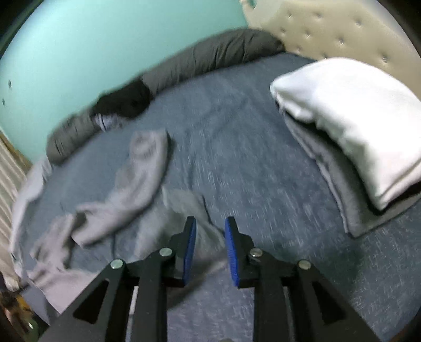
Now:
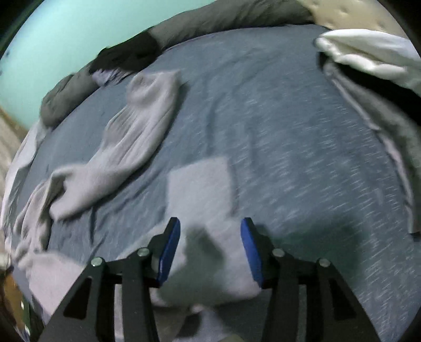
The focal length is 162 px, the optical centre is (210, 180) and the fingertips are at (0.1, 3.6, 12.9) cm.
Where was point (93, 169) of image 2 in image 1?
[111, 207]
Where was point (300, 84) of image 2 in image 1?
[258, 130]
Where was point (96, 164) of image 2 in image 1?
[113, 203]
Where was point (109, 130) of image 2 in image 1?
[119, 177]
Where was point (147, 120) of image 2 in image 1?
[147, 171]
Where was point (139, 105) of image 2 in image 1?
[140, 159]
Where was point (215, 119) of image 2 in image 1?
[194, 169]
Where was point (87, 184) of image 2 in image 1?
[108, 218]
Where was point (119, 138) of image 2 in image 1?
[128, 184]
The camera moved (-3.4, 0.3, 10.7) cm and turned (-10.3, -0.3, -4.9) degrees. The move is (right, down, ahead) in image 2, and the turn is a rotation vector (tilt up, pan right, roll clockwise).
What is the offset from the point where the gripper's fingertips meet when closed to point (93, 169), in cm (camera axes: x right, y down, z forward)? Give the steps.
In image 1: (111, 207)
Lens distortion: too large to triangulate
Depth by eye ≈ 20.2 cm
Right of the camera ≈ -18.1 cm
Down from the camera ≈ -1.7 cm
From the fingertips = (right, down, depth) − fingertips = (-18.1, -1.7, 20.2) − (0.1, 3.6, 12.9) = (-18.2, -5.3, 7.3) cm
If I closed now, would that point be between the fingertips? no
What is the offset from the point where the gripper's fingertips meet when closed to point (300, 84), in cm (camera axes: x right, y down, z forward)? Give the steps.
In image 1: (258, 130)
Lens distortion: too large to triangulate
Depth by eye ≈ 21.0 cm
Right of the camera ≈ 15.7 cm
Down from the camera ≈ -16.5 cm
From the fingertips = (right, down, depth) − fingertips = (15.7, -16.5, 21.0) − (0.1, 3.6, 12.9) = (15.6, -20.1, 8.1) cm
If I closed now, would that point be between the fingertips? no
